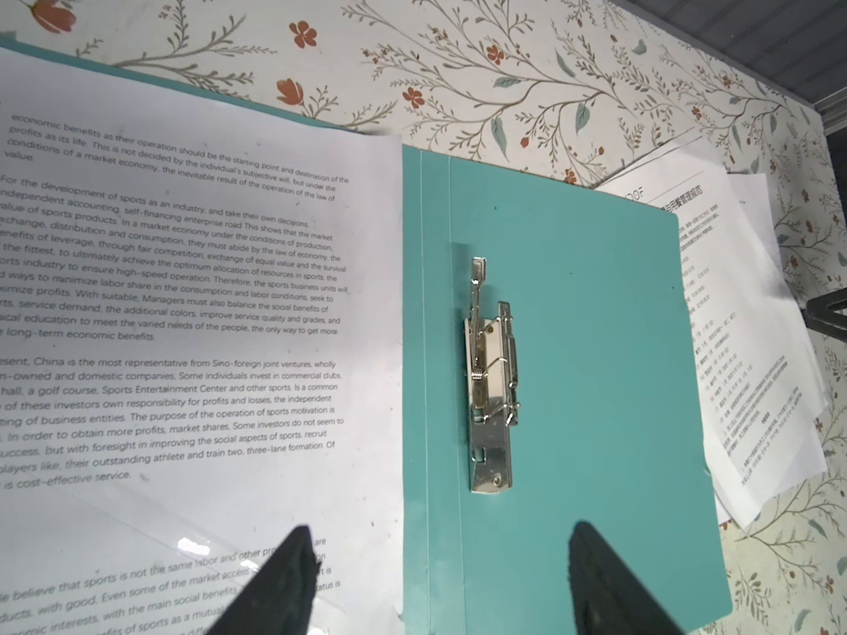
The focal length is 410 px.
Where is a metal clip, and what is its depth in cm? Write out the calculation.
Pixel: (490, 345)
Opposite edges: (467, 376), (517, 374)
Span in the image = √((517 - 467)² + (376 - 374)²) = 50 px
Real span ≈ 3.3 cm
Distance = focal length × real span / span in the image = 410 × 3.3 / 50 = 27.1 cm
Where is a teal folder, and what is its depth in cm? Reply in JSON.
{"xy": [579, 249], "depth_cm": 32.2}
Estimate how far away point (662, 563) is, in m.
0.30
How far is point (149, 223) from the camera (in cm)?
19.7
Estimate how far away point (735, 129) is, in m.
0.48
